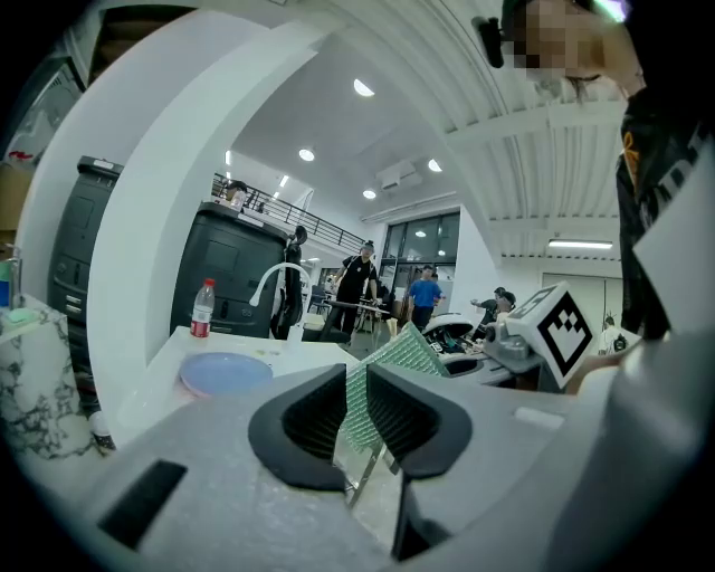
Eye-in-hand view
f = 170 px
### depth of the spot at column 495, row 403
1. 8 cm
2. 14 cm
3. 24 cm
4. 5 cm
4

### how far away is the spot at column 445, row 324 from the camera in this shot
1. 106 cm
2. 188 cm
1

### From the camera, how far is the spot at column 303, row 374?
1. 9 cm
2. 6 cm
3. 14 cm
1

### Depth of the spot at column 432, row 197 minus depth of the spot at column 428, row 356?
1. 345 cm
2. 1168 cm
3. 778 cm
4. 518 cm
4

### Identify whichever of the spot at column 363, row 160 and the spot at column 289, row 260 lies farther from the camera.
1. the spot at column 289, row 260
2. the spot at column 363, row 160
2

